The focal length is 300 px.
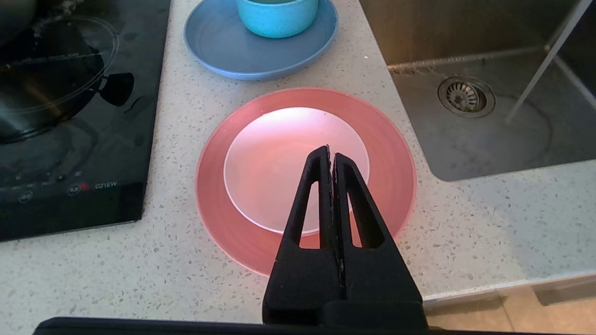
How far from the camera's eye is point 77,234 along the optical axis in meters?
0.28

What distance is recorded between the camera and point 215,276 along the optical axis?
252 millimetres

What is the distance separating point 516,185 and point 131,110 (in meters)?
0.41

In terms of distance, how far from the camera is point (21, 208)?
0.29 meters

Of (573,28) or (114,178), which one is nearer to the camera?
(114,178)

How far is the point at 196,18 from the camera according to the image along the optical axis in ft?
1.26

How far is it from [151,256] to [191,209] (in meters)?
0.05

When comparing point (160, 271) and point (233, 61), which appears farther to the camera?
point (233, 61)

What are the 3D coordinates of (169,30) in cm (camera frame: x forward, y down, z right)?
(40.9, -19.3, -17.6)

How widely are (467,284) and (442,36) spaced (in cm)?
47.6

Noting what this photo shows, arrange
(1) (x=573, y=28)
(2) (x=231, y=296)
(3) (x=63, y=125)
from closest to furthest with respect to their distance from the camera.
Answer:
(2) (x=231, y=296), (3) (x=63, y=125), (1) (x=573, y=28)

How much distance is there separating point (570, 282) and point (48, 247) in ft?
1.47

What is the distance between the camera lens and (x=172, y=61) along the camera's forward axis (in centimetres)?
38.0

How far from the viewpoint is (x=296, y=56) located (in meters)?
0.36

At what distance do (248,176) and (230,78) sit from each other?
0.17 m

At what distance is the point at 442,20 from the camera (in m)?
0.52

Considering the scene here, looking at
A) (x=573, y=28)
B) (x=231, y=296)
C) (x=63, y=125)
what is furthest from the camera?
(x=573, y=28)

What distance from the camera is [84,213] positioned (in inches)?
11.09

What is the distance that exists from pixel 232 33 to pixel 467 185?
328 mm

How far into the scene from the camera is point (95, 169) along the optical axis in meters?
0.30

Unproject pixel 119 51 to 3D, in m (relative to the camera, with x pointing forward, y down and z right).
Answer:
(0.394, -0.158, -0.235)

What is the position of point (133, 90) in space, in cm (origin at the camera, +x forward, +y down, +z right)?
(35.7, -9.7, -19.7)

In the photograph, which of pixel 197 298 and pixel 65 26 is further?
pixel 65 26
